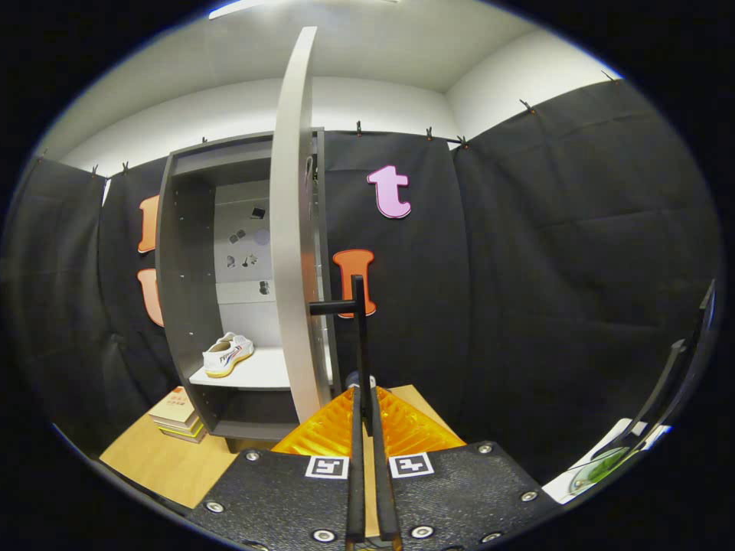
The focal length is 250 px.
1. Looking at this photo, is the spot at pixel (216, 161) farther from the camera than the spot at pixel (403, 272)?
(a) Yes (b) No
b
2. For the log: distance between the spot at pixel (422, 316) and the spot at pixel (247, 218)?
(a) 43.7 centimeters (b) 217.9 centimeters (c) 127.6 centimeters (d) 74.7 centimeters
d
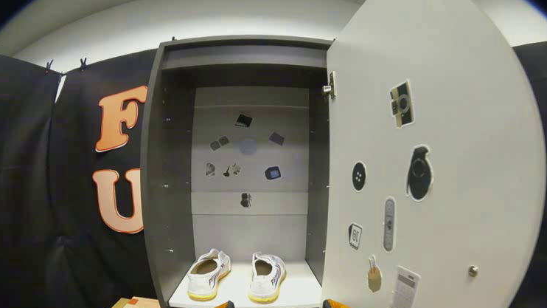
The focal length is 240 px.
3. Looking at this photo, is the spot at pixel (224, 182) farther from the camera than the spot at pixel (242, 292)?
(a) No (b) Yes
b
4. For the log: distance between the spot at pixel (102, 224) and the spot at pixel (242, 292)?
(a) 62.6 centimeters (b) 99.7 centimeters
a
